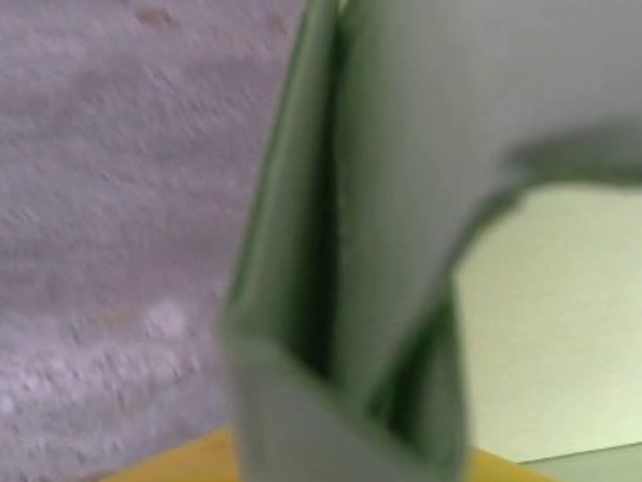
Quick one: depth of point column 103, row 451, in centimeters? 17.6 centimeters, roughly.
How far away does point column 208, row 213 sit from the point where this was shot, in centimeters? Looks like 18.2 centimeters.
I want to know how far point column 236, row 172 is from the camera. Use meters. About 0.183 meters.
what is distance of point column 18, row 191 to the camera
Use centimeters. Around 18.1 centimeters.
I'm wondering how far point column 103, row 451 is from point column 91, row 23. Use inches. They're about 4.5 inches apart.
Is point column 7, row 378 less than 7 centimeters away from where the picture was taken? nope
